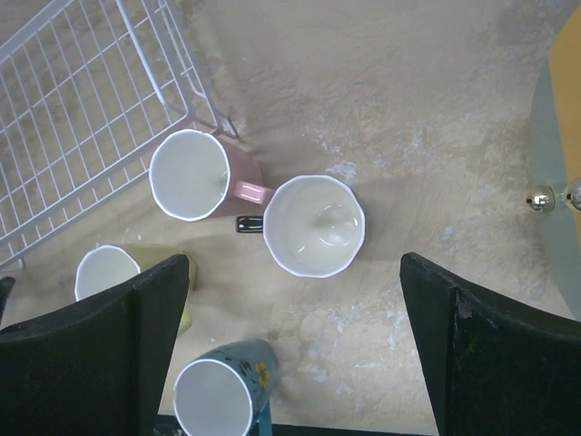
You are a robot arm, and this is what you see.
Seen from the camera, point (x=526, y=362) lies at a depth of 3 in.
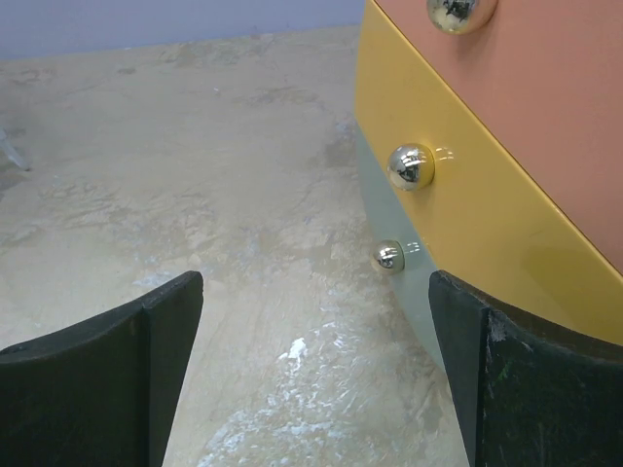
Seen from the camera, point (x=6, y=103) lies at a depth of 18 in.
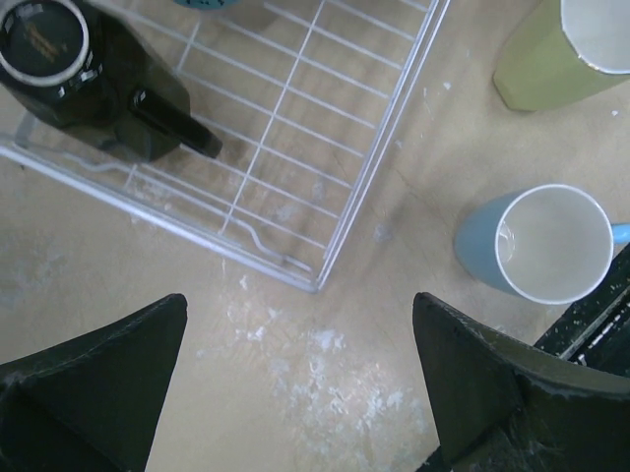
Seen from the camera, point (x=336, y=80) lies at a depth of 14 in.
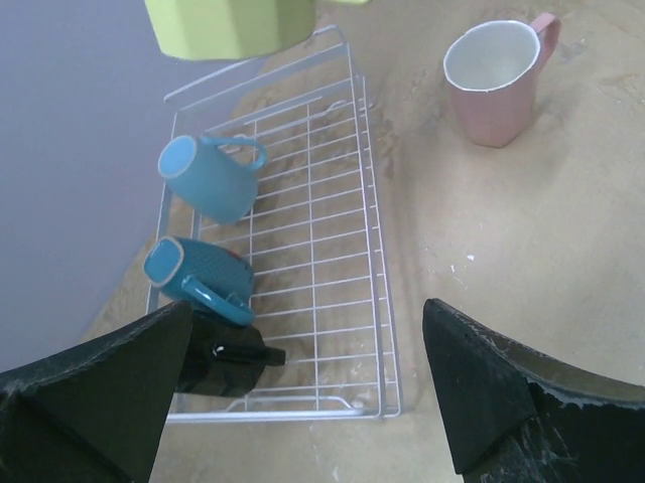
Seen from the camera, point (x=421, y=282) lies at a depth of 17 in.
